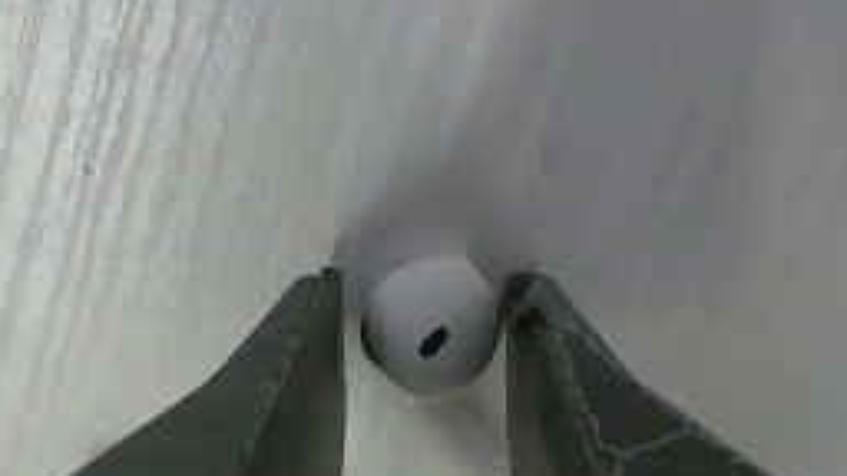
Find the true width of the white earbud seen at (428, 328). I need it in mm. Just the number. 16
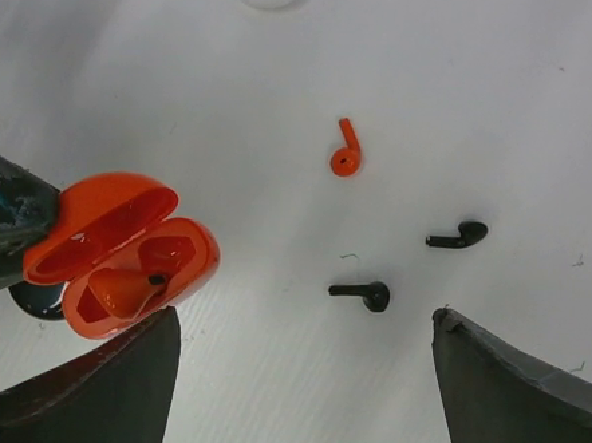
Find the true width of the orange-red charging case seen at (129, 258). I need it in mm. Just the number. 43
